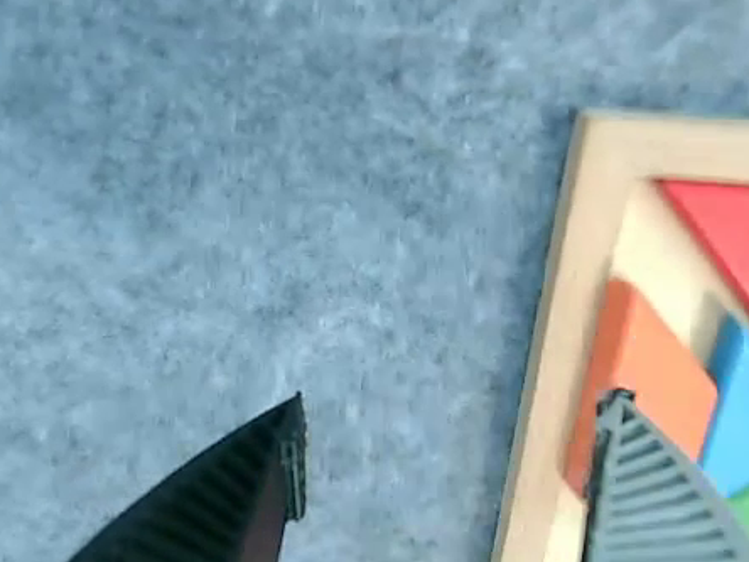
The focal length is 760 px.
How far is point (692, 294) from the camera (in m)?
0.15
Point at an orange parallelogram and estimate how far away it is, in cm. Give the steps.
Location: (643, 377)
Edge pixels: (582, 383), (712, 414)
Size in the image = √((712 − 582)² + (414 − 383)²) = 134 px
Real size ≈ 2.7 cm
Distance = focal length × real size ÷ size in the image = 760 × 2.7 ÷ 134 = 15.3 cm
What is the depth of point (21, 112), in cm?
14.0
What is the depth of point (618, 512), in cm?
9.4
